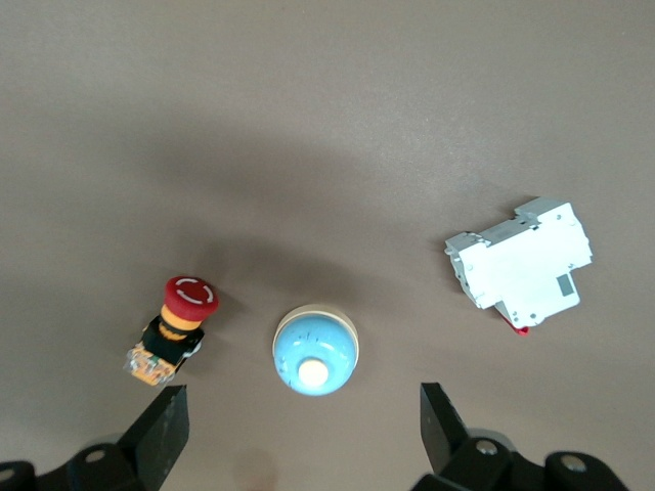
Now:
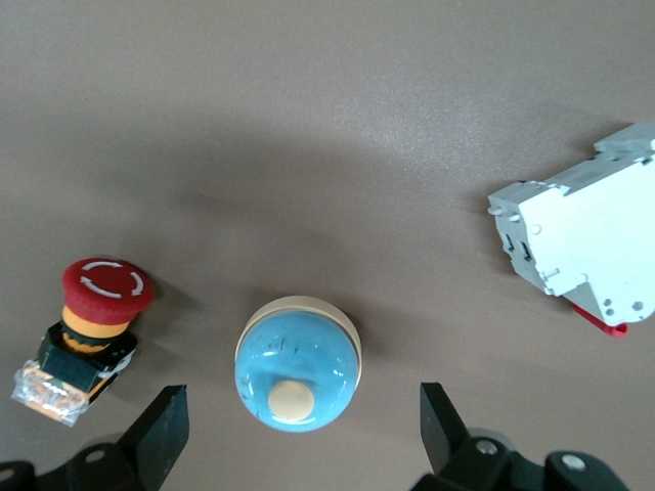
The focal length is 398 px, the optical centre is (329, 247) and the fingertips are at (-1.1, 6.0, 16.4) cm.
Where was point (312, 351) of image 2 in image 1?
[327, 341]
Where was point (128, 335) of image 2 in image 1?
[199, 328]
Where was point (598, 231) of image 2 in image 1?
[508, 269]
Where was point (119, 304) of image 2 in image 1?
[198, 308]
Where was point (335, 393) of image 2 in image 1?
[341, 369]
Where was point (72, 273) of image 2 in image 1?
[170, 286]
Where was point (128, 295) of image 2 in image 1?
[205, 302]
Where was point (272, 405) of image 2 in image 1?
[300, 376]
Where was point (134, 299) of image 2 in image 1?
[208, 305]
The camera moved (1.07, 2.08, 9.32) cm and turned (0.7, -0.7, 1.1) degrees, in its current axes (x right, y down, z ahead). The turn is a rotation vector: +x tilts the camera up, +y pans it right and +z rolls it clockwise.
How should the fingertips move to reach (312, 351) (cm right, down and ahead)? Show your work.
Match in image 1: (327, 341)
Lens distortion: small
Corrected for the turn = (327, 341) rotated by (-0.7, 0.7, -1.1) degrees = (334, 346)
Shift in x = 334 - 312 = 22 px
Pixels from centre = 334 - 329 = 5 px
Depth = (focal length * move right - pixels from centre * move ahead) / shift = (398 * 1.07 - 5 * 9.32) / 22 = (425.86 - 46.6) / 22 = 379.26 / 22 = 17.2 cm
Right of the camera = (x - centre x) * depth / focal length = (312 - 329) * 17.2 / 398 = -0.7 cm
Down from the camera = (y - centre y) * depth / focal length = (351 - 247) * 17.2 / 398 = 4.5 cm
Offset = (right, down, depth) - fingertips = (-0.7, 4.5, 17.2) - (-1.1, 6.0, 16.4) = (0.4, -1.5, 0.8) cm
Between the fingers? maybe
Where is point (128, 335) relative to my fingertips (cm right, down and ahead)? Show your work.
Match in image 1: (199, 328)
Lens distortion: small
Corrected for the turn = (199, 328) rotated by (-0.7, 0.7, -1.1) degrees = (206, 335)
Shift in x = 206 - 128 = 78 px
Pixels from centre = 206 - 329 = -123 px
Depth = (focal length * move right - pixels from centre * move ahead) / shift = (398 * 1.07 - (-123) * 9.32) / 78 = (425.86 - (-1146.36)) / 78 = 1572.22 / 78 = 20.2 cm
Right of the camera = (x - centre x) * depth / focal length = (128 - 329) * 20.2 / 398 = -10.2 cm
Down from the camera = (y - centre y) * depth / focal length = (335 - 247) * 20.2 / 398 = 4.5 cm
Offset = (right, down, depth) - fingertips = (-10.2, 4.5, 20.2) - (-1.1, 6.0, 16.4) = (-9.1, -1.5, 3.8) cm
Between the fingers? no
